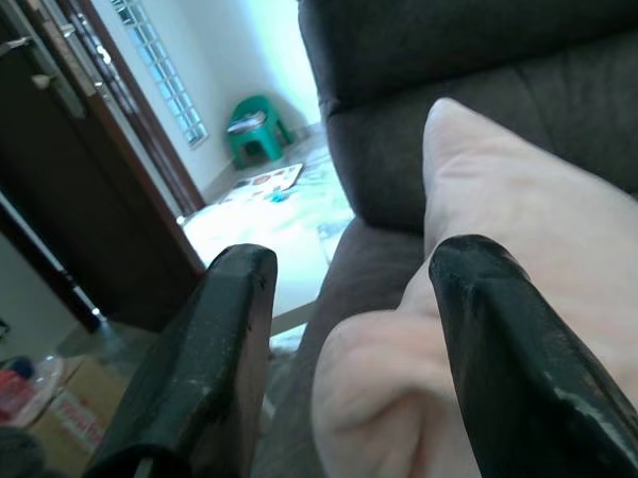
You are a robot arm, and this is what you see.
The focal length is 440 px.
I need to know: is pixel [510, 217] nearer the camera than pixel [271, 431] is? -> yes
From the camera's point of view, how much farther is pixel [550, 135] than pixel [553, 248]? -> 29.7 cm
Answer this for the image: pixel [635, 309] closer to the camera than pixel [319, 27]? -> yes
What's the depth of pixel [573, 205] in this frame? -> 27.7 cm
